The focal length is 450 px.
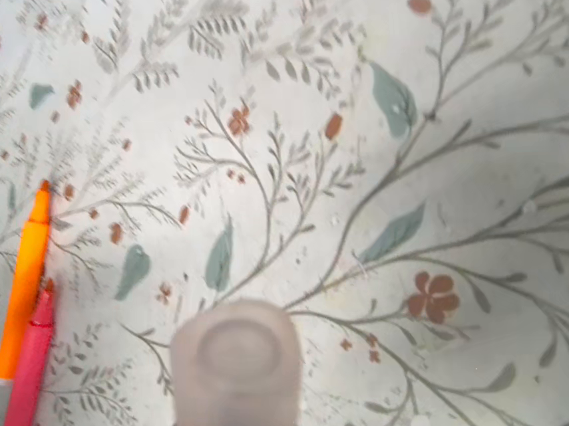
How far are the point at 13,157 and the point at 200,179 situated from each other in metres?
0.191

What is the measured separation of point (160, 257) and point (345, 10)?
0.448 ft

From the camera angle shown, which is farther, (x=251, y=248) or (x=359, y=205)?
(x=251, y=248)

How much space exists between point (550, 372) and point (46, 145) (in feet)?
0.968

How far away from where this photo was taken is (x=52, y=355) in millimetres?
262

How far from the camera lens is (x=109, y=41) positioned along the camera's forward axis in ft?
0.859

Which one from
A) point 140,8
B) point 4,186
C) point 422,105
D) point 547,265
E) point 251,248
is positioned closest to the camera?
point 547,265

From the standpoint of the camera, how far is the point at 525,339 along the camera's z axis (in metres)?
0.139

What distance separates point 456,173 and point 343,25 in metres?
0.071

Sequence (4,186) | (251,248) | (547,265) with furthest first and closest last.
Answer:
(4,186) > (251,248) > (547,265)

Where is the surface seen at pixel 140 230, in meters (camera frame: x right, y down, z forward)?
(-0.078, 0.009, 0.231)

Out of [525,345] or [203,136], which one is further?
[203,136]

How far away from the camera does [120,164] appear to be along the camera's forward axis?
0.801ft

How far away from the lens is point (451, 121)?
0.154m

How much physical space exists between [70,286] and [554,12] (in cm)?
25.9

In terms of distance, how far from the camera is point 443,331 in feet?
0.493

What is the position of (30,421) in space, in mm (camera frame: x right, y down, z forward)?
(-155, 118, 262)

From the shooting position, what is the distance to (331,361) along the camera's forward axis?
0.169m

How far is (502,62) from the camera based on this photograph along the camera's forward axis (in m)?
0.148

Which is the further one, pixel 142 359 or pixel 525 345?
pixel 142 359

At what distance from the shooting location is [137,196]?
0.768ft

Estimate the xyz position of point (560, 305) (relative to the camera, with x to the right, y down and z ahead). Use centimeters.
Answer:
(7.6, 2.4, 13.5)

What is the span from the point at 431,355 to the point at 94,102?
8.88 inches
